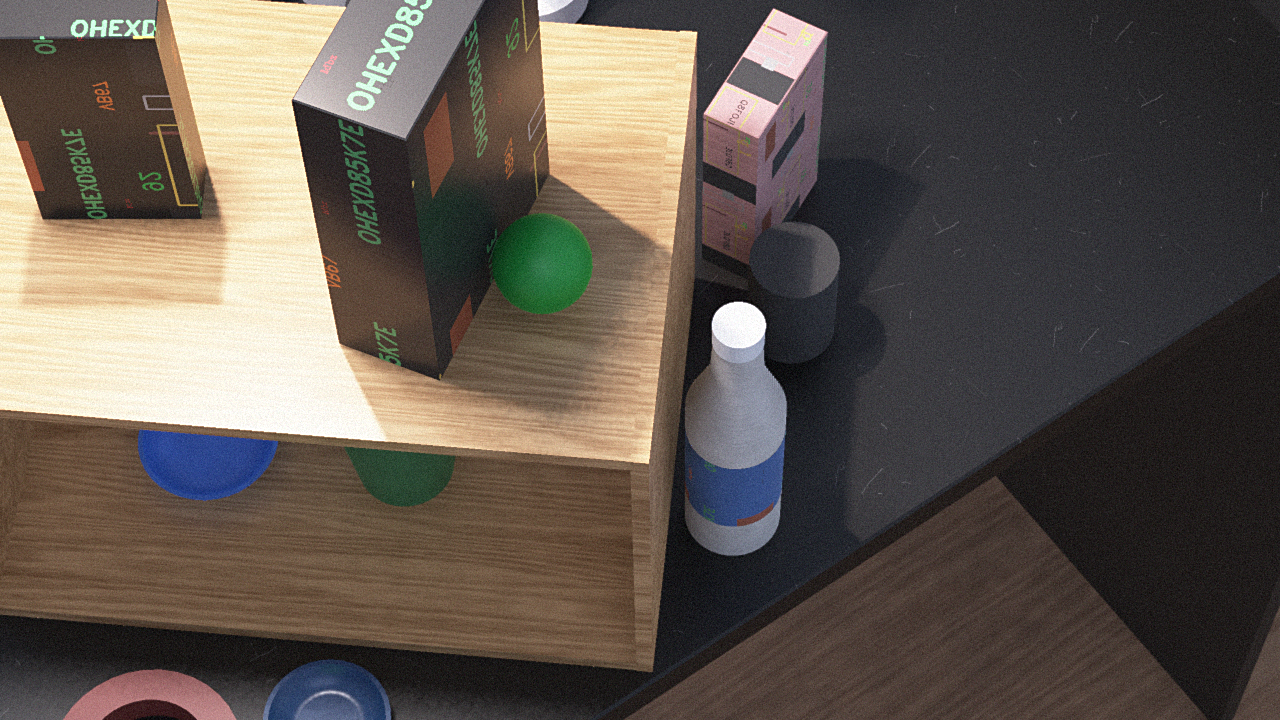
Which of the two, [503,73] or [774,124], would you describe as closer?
[503,73]

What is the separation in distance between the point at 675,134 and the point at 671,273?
3.37 inches

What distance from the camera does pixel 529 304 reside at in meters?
1.58

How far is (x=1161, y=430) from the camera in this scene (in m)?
2.54

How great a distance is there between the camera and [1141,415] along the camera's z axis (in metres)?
2.55

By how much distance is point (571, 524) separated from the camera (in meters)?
1.84

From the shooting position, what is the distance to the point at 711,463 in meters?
1.74

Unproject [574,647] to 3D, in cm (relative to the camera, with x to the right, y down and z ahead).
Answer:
(-4.0, 17.6, 179.9)

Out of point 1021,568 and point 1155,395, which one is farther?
point 1021,568

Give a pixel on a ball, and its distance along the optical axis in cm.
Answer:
(542, 263), 157.1 cm

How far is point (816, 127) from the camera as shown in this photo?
1916 mm

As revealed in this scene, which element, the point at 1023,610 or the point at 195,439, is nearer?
the point at 195,439

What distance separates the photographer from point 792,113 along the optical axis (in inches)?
72.60

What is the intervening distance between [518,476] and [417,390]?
0.908 feet

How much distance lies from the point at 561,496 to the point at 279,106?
324 millimetres

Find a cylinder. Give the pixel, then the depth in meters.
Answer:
[794,289], 1.842 meters

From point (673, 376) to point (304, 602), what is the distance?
27.2 cm

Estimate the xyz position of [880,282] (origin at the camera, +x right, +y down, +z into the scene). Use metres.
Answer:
(0.159, -0.051, 1.939)

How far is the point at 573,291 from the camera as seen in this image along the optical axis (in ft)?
5.20
